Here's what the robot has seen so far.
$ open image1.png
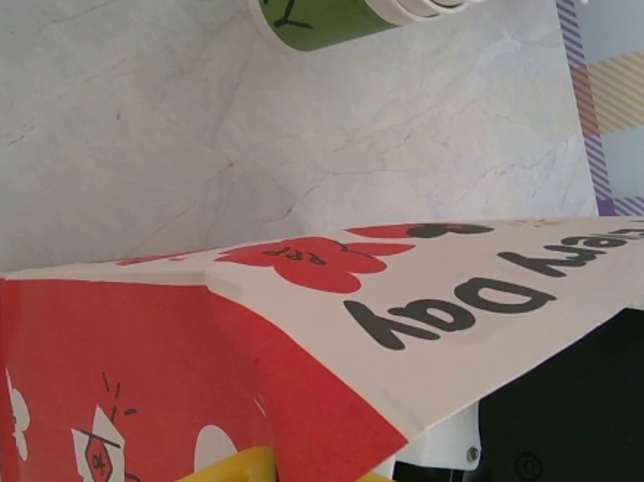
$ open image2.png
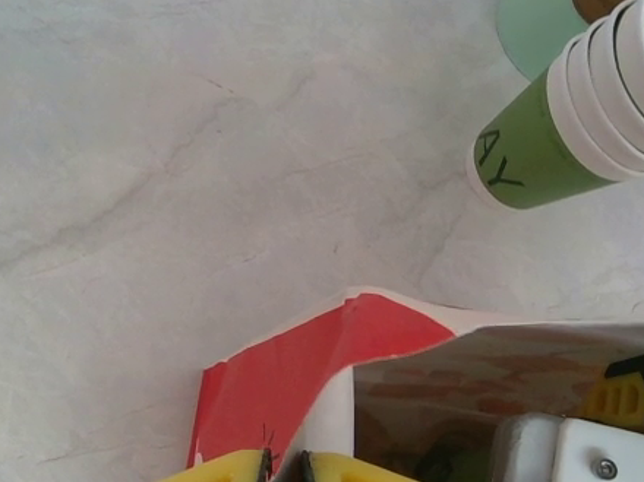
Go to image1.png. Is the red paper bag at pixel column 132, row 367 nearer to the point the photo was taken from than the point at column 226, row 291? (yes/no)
No
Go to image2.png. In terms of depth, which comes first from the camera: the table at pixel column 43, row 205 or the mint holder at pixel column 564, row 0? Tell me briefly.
I'd say the table.
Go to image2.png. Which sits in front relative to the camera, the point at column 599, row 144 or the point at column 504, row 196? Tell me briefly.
Looks like the point at column 599, row 144.
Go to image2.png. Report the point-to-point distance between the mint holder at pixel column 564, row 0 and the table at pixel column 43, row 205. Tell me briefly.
Roughly 36.3 cm in a straight line.
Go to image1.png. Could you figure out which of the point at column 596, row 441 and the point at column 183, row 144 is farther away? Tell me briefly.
The farther one is the point at column 183, row 144.
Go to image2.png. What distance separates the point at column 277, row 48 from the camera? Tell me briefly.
About 38.9 cm.
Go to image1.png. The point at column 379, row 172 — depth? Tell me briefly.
I'd say 45.3 cm.
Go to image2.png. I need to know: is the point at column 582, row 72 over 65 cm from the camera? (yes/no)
No
